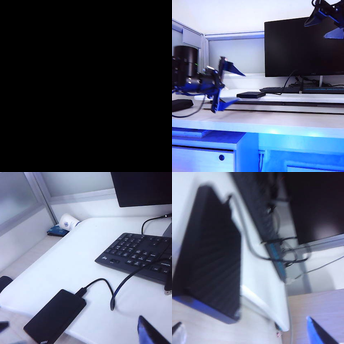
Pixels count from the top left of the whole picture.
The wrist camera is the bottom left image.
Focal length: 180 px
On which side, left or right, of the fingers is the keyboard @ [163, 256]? Right
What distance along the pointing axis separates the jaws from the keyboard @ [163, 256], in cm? 27.1 centimetres
